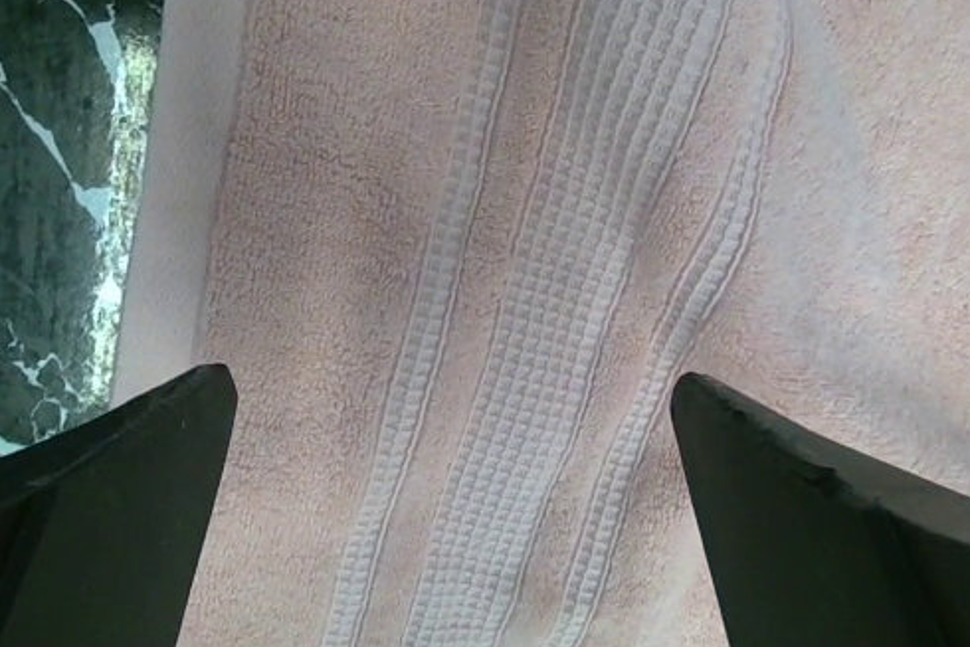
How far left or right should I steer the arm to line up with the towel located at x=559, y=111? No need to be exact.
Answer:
2 centimeters right
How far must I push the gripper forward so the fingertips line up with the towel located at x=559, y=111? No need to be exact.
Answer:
6 centimeters
